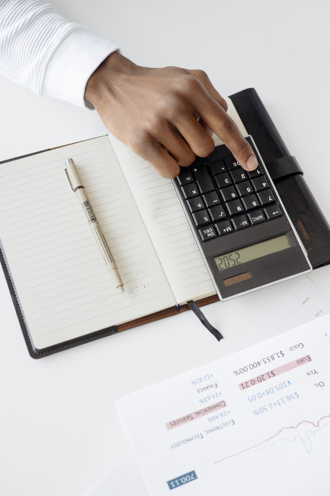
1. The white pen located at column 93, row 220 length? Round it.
0.13m
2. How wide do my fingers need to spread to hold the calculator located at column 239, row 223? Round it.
0.09m
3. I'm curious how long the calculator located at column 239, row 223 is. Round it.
0.13m
